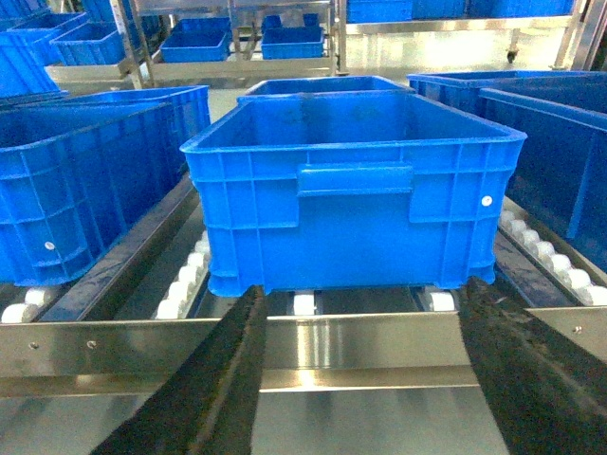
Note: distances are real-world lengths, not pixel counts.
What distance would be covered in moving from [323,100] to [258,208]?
1.426 ft

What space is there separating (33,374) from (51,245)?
137 millimetres

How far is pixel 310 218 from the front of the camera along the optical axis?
37.2cm

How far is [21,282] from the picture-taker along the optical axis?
432mm

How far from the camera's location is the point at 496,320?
0.267 ft

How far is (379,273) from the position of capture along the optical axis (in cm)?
40.6

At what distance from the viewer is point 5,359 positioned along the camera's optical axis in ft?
1.23

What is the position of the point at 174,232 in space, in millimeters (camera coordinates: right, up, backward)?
(-220, 5, -607)

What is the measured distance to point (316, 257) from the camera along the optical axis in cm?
39.5

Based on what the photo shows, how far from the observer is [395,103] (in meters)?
0.73

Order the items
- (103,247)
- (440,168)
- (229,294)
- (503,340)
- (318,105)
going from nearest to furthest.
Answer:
(503,340)
(440,168)
(229,294)
(103,247)
(318,105)

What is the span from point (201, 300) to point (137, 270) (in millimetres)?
92

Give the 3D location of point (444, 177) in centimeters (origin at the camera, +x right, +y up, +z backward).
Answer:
(12.4, 5.5, -35.7)

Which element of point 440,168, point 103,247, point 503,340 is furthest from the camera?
point 103,247

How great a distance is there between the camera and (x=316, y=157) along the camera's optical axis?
1.127ft

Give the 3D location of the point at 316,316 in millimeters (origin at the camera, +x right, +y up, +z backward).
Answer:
(4, -75, -355)

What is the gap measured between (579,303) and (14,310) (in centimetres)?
62.2

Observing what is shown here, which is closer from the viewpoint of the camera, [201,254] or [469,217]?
[469,217]

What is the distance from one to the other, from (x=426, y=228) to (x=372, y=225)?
0.182 ft

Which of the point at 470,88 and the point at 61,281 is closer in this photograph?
the point at 61,281

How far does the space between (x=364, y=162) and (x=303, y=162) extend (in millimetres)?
56

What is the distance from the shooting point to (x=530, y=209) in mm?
589
